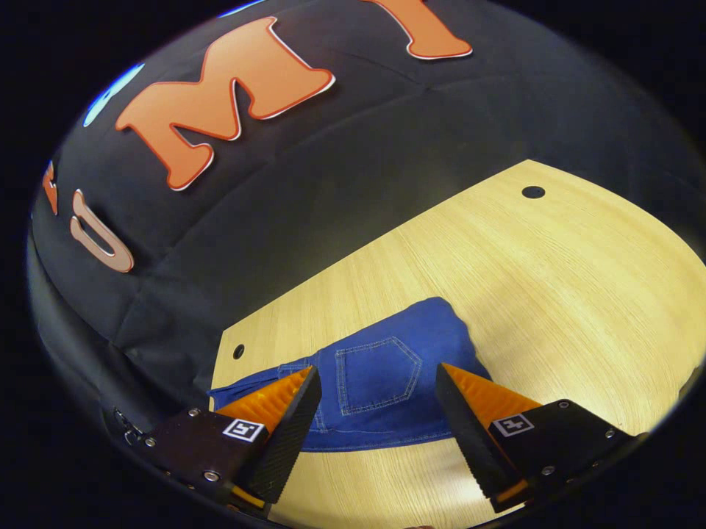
Query: More than 0.18 metres between the camera and the worktop at <560, 293>? Return a boolean.
Result: True
Query: From pixel <300, 289>, how far is the worktop at <560, 293>? No need to be exact.
Result: About 0.56 metres
Query: Seen from the camera, which is farther off, pixel <323, 443> or pixel <300, 289>?
Result: Pixel <300, 289>
Query: How far is pixel <186, 169> from where the picture was taken? No need to be exact.
Result: About 0.31 metres
Query: So how far is pixel <278, 402> from pixel <186, 169>? No need to be exact.
Result: About 0.44 metres
Query: Nearer to camera: pixel <409, 389>, or pixel <278, 402>?
Result: Pixel <278, 402>
Query: Need depth of pixel <348, 325> from the camera. No need to be exact.
Result: About 0.42 metres
